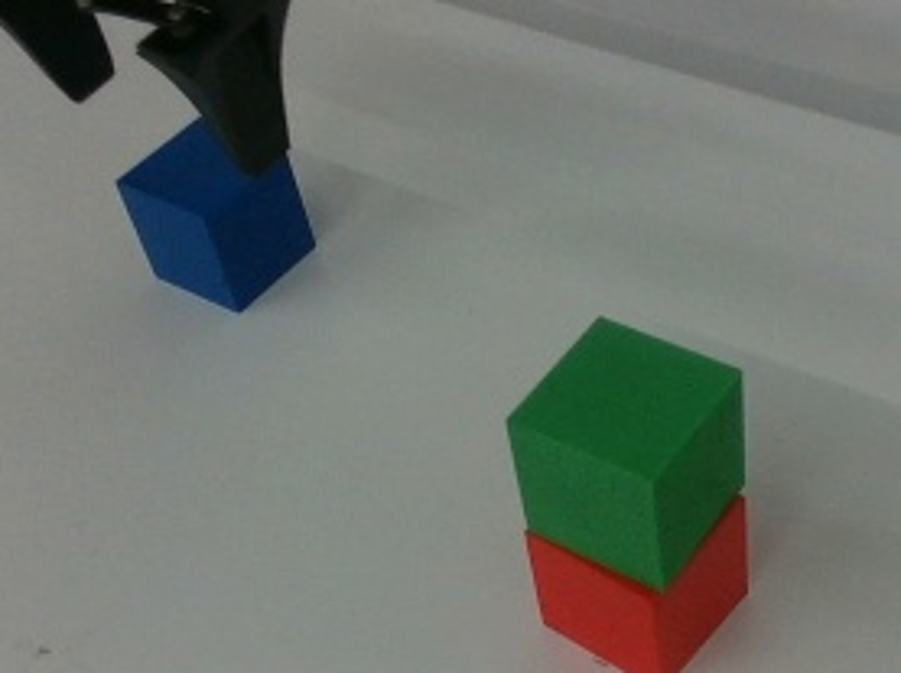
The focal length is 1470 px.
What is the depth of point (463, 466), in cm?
54.4
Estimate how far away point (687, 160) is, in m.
0.647
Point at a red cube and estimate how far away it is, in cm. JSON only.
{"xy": [632, 603], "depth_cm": 44.4}
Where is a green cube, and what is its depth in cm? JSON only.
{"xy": [629, 443], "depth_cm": 40.3}
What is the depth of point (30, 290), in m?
0.636
